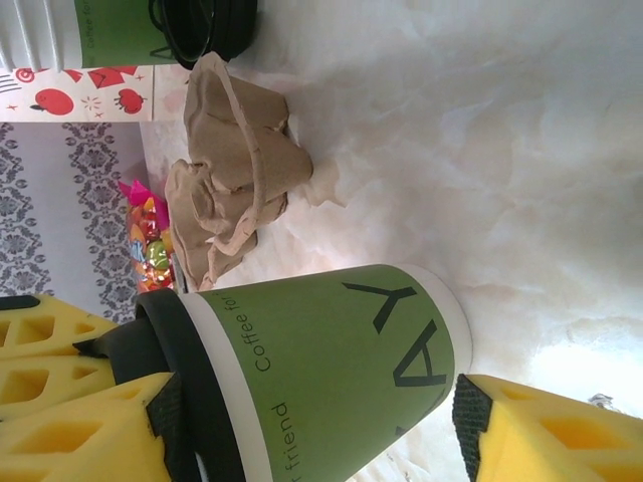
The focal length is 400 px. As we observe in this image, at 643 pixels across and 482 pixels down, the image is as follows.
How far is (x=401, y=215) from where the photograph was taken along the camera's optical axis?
177 millimetres

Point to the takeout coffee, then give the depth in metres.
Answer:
[332, 372], 0.112 metres

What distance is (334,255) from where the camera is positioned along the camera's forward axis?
8.99 inches

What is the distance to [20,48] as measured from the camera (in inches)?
9.96

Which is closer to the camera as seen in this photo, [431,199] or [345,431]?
[345,431]

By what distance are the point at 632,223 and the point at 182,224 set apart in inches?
12.94

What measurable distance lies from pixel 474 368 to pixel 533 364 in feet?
0.087

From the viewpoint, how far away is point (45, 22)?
24.8 centimetres

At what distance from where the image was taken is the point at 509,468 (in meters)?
0.072

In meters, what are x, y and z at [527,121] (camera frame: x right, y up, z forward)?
(0.064, 0.039, 0.122)

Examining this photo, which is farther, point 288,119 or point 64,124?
point 64,124

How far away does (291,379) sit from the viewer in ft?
0.342

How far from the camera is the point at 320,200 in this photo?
0.228 metres

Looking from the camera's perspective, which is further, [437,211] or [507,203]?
[437,211]

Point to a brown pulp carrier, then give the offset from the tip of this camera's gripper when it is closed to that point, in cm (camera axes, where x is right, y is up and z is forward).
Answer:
(236, 171), offset (-6.1, 8.8, 18.7)

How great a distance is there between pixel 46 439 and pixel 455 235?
13.7cm

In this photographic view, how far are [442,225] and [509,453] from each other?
99 millimetres

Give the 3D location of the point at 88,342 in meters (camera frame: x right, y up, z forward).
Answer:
(-0.073, -0.031, 0.123)

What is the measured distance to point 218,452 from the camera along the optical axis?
89mm
